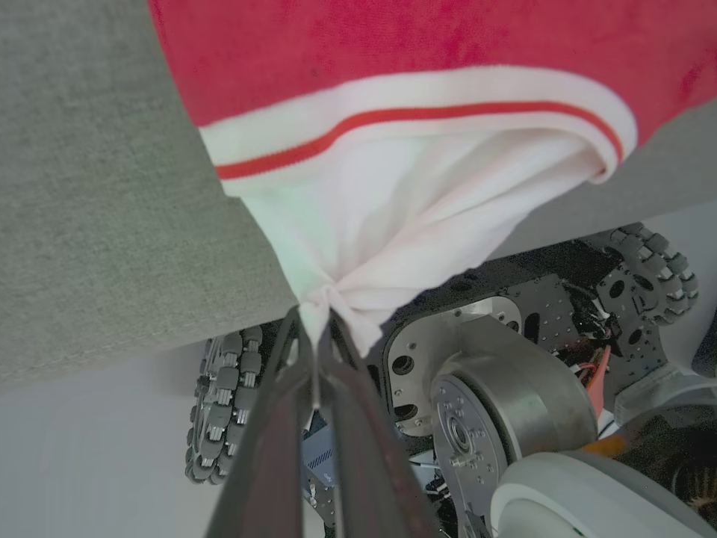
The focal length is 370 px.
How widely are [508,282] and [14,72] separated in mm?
414

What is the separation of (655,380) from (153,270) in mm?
800

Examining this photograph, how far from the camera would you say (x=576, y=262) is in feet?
1.48

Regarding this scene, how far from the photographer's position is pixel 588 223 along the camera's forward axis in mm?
211

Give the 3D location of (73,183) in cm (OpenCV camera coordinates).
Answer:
(-7.8, -2.4, 9.2)

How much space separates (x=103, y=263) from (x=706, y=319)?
949 millimetres

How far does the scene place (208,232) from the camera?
11.6cm

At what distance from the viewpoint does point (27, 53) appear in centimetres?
7.4

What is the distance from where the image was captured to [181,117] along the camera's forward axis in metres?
0.09

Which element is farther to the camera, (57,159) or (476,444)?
(476,444)

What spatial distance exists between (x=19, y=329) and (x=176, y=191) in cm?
7.4

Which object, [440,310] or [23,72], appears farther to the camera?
[440,310]

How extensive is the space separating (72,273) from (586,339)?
56.7 cm

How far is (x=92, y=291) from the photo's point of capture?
11.2 centimetres

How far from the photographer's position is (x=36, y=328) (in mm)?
112

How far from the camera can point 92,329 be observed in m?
0.12

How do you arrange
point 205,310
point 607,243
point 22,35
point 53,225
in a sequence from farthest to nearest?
1. point 607,243
2. point 205,310
3. point 53,225
4. point 22,35

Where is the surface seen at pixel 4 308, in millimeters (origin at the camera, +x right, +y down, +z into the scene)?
(-114, 13, 104)

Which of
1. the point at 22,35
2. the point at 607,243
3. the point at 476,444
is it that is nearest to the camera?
the point at 22,35

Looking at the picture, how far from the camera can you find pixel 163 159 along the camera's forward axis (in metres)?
0.10

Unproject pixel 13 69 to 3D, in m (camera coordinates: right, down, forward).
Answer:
(-0.081, -0.048, 0.075)

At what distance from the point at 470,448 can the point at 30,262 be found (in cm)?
34.5

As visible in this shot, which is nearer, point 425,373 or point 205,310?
point 205,310
